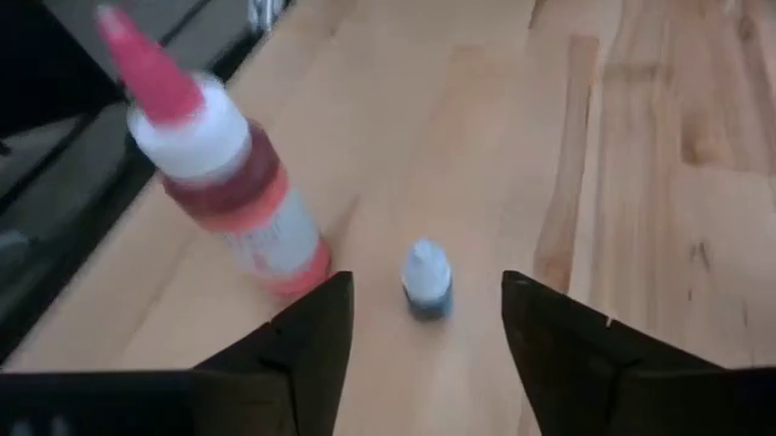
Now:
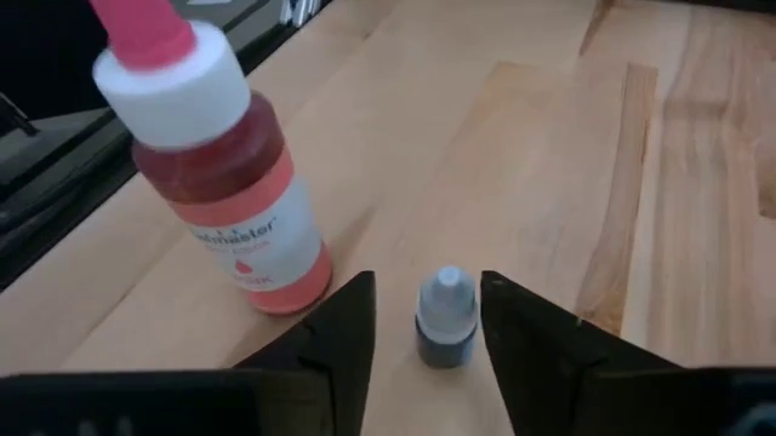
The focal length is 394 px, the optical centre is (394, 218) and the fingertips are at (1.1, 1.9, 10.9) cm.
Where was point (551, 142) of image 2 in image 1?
[508, 117]
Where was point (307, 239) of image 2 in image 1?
[306, 231]
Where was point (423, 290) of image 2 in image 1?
[406, 262]
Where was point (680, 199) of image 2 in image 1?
[618, 155]
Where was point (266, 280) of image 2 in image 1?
[276, 269]
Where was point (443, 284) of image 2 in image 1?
[420, 253]
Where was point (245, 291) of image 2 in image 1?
[261, 279]
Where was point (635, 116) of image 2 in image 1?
[579, 84]
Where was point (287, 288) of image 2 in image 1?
[294, 274]
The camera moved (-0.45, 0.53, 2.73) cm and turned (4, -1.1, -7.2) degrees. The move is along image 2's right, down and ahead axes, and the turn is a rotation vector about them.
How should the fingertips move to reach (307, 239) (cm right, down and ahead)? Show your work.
Same point in image 1: (306, 231)
Lens distortion: small
Corrected for the turn = (306, 231) rotated by (-4, 1.1, 7.2) degrees = (311, 248)
Shift in y = 248 - 239 = 9 px, too small to triangulate
Depth by eye ~ 12.3 cm
Right of the camera = (x - centre x) * depth / focal length = (307 - 394) * 12.3 / 394 = -2.7 cm
Down from the camera = (y - centre y) * depth / focal length = (239 - 218) * 12.3 / 394 = 0.7 cm
Offset = (right, down, depth) - fingertips = (-2.7, 0.7, 12.3) - (1.1, 1.9, 10.9) = (-3.8, -1.2, 1.4) cm
Between the fingers? no
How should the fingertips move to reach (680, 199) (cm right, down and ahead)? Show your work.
Same point in image 1: (618, 155)
Lens distortion: small
Corrected for the turn = (618, 155) rotated by (-4, 1.1, 7.2) degrees = (631, 211)
Shift in x = 631 - 680 = -49 px
Pixels from centre = 631 - 394 = 237 px
Depth = (focal length * move right - pixels from centre * move ahead) / shift = (394 * (-0.45) - 237 * 2.73) / (-49) = (-177.3 - 647.01) / (-49) = -824.31 / (-49) = 16.8 cm
Right of the camera ~ 12.4 cm
Down from the camera ~ -0.8 cm
Offset = (right, down, depth) - fingertips = (12.4, -0.8, 16.8) - (1.1, 1.9, 10.9) = (11.3, -2.7, 5.9) cm
Between the fingers? no
